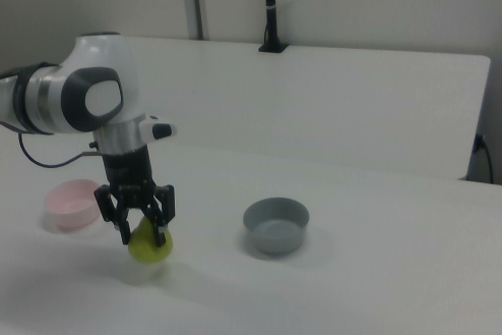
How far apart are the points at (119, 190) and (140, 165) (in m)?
0.070
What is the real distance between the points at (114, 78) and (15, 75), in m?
0.147
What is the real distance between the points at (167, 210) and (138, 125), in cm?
14.4
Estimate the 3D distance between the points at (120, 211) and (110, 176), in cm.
7.2
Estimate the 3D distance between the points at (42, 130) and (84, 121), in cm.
8.4
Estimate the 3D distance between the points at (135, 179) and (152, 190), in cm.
3.7
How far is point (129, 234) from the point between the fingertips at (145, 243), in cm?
3.5
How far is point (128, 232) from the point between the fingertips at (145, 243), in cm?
3.7
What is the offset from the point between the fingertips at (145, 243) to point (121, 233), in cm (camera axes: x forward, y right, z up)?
-0.1, -4.1, 1.7
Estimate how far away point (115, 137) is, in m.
0.941
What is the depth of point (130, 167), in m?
0.965
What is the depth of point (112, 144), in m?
0.945
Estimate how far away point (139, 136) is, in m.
0.956
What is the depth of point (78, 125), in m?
0.859
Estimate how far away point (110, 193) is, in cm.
103.4
